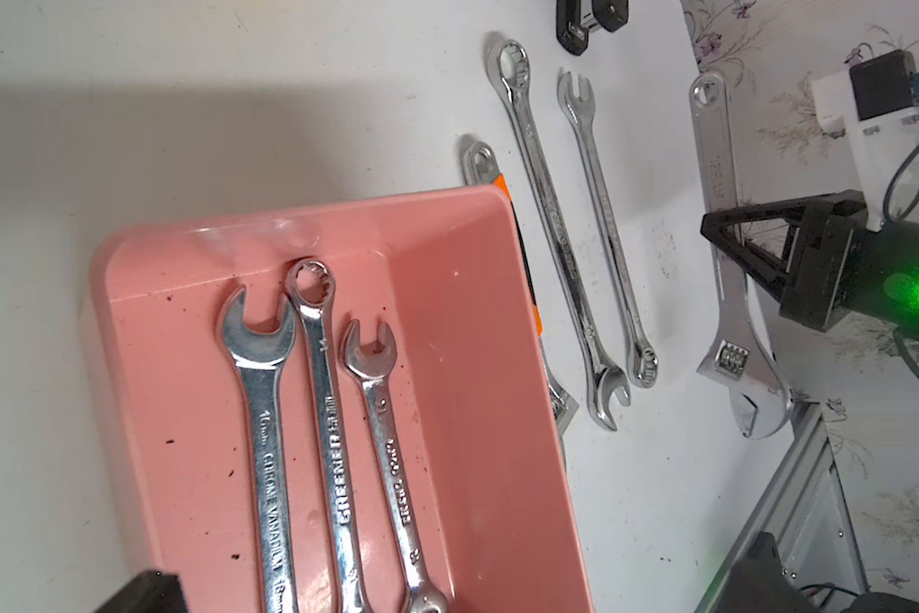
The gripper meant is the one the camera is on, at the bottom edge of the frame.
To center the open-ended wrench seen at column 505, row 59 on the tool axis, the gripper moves 3.0 cm right and 3.3 cm up.
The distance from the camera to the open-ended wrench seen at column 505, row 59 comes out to 38.5 cm.
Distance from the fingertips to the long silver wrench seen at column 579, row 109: 38.9 cm.
